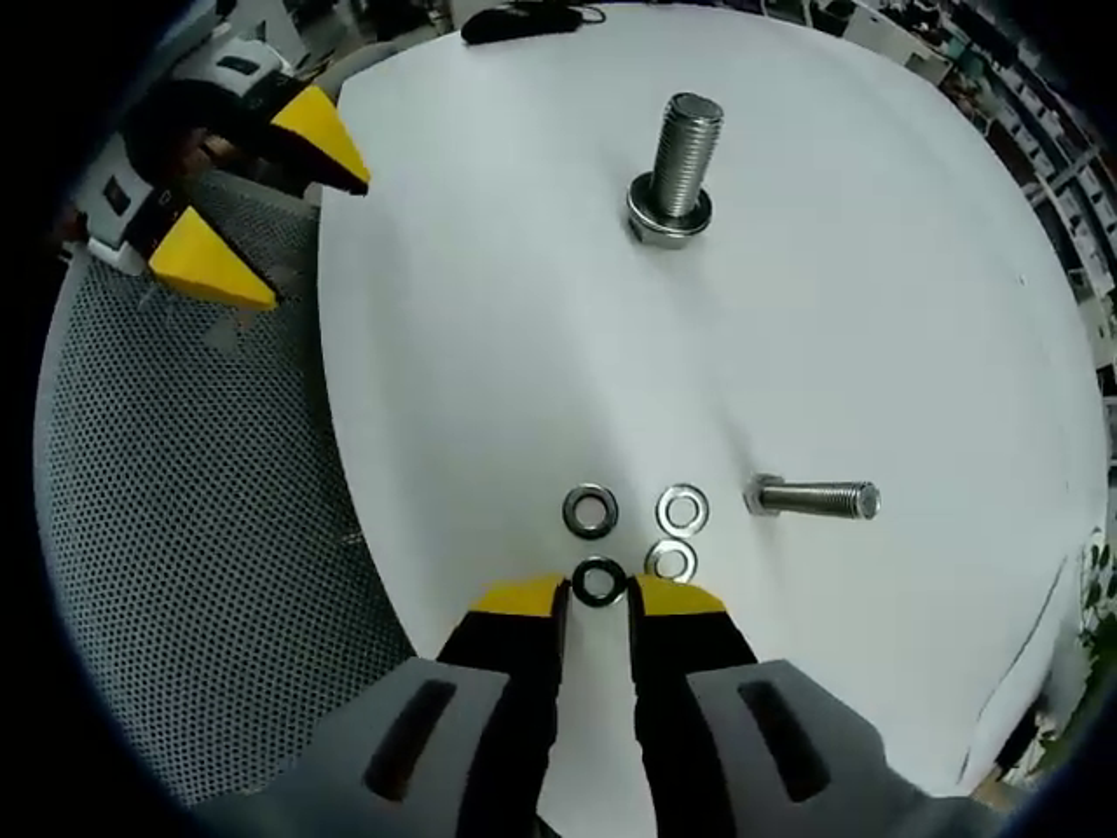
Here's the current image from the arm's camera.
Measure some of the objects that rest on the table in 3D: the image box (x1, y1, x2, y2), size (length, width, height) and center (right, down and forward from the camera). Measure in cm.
- silver metal bolt: [744, 475, 881, 520]; [1.3, 1.3, 6.0]; [7.4, 2.5, 9.4] cm
- silver metal bolt: [627, 93, 723, 250]; [3.3, 3.0, 6.7]; [4.2, -8.7, 11.1] cm

